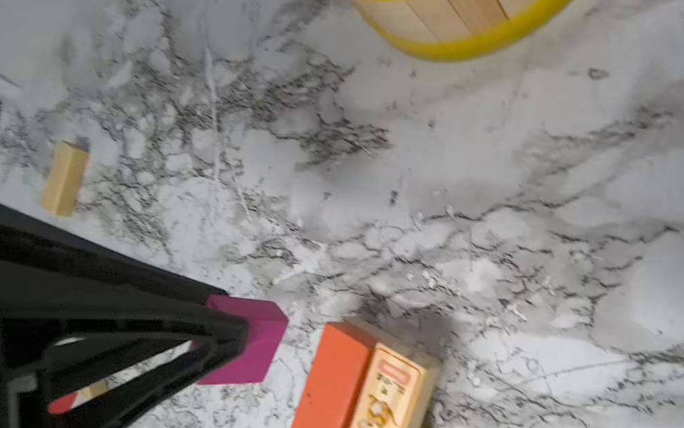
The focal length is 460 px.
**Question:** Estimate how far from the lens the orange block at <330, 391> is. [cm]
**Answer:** The orange block at <330, 391> sits about 22.6 cm away.

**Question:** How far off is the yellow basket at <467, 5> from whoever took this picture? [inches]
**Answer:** It's roughly 8.2 in from the lens.

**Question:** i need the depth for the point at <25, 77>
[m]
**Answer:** The depth is 0.118 m.

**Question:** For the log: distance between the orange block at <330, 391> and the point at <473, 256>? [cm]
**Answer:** approx 9.5 cm

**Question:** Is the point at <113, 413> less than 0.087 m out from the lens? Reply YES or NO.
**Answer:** NO

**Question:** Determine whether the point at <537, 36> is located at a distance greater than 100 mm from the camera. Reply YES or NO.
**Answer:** YES

